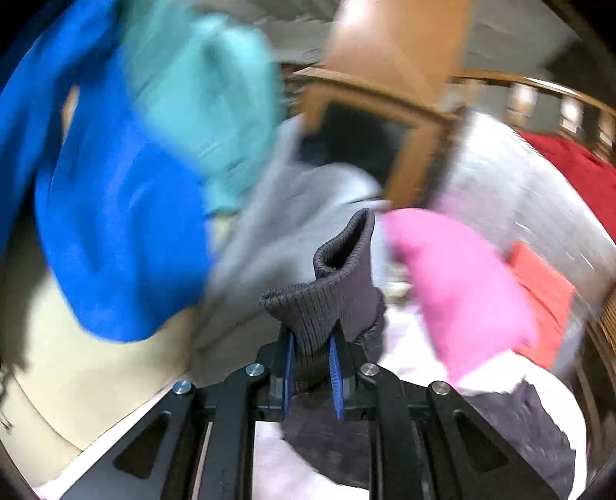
[request] How much distance separates the camera from the spot at (351, 150) in mm?
[reply] 597
[request] Can you tell how far the spot at (389, 105) is from the camera in mm?
[reply] 481
[request] From where the camera is, is the spot at (507, 242) the more distant one compared to the spot at (440, 218)? Return a boolean.
[reply] true
[request] Of the spot at (489, 292) and the spot at (154, 241), which has the smaller depth?
[reply] spot at (154, 241)
[request] what's the real distance the spot at (325, 214) to the spot at (351, 150)
Answer in mm.
[reply] 350
[request] I'm wondering how far the spot at (154, 241) is from the spot at (440, 218). Answer in mm.
[reply] 403
